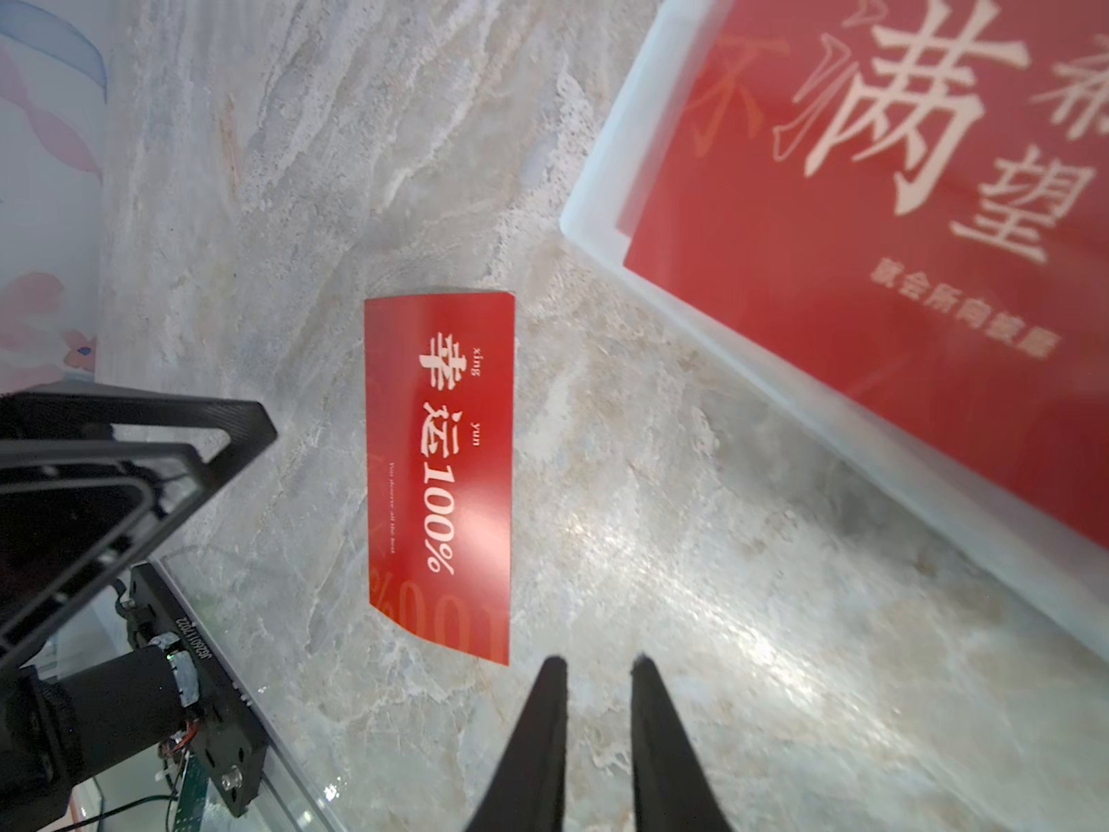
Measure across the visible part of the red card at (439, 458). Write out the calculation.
Real span ≈ 14.6 cm
Edges: (439, 294), (439, 643)
Span in the image = 643 - 294 = 349 px
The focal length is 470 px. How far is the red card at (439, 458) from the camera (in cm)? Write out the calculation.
Distance = focal length × real span / span in the image = 470 × 14.6 / 349 = 19.7 cm
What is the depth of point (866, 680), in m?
0.13
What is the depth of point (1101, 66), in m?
0.08
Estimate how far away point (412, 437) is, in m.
0.21
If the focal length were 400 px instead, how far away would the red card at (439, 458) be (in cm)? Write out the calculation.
Distance = focal length × real span / span in the image = 400 × 14.6 / 349 = 16.7 cm
